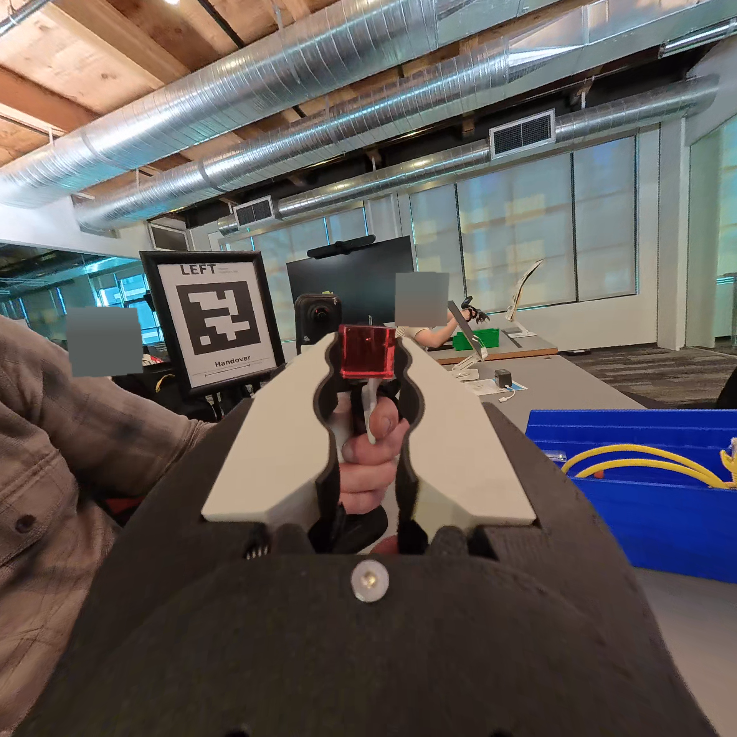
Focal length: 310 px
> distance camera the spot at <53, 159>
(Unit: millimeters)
2993 mm.
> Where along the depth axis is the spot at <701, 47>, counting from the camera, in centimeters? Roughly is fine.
330 cm.
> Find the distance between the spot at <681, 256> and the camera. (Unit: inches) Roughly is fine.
150 in.
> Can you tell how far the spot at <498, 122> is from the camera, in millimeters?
3925 mm.
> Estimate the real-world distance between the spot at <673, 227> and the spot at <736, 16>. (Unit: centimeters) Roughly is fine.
201 cm.
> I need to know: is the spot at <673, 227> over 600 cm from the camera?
No.
